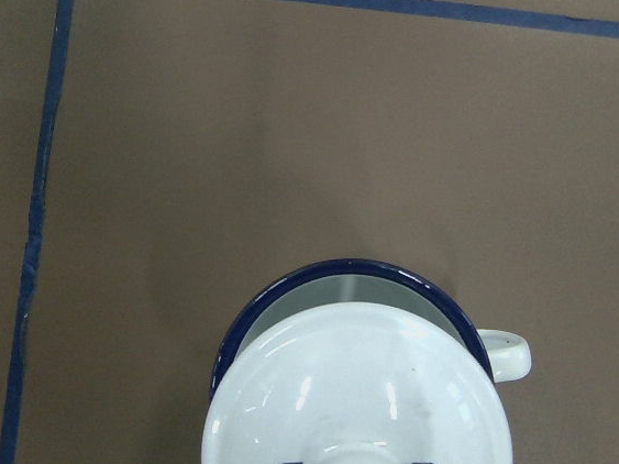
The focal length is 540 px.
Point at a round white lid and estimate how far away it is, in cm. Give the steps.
Position in the image: (360, 390)
Endpoints: (217, 390), (495, 390)
Span in the image = 495 - 217 = 278 px
True span ≈ 8.6 cm
Depth = focal length * true span / span in the image = 540 * 8.6 / 278 = 16.7 cm
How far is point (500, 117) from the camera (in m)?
0.301
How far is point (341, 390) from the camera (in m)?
0.161
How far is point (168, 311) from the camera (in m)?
0.299
